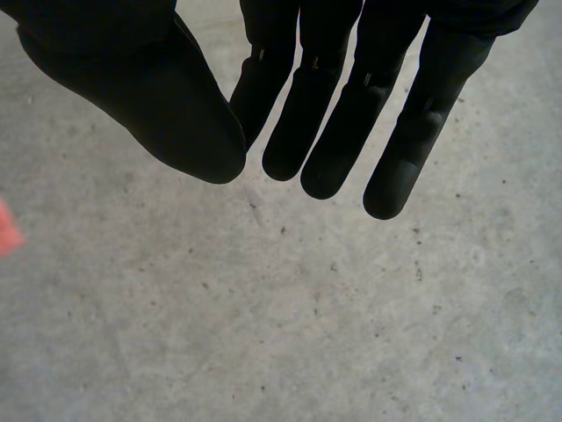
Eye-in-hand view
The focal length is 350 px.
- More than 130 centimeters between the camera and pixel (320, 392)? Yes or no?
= No
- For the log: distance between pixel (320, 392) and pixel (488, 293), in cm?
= 39.0
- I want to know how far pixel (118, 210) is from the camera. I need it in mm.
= 511
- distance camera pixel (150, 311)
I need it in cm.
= 50.2
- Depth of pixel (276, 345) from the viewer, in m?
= 0.547
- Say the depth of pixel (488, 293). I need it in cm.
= 67.7
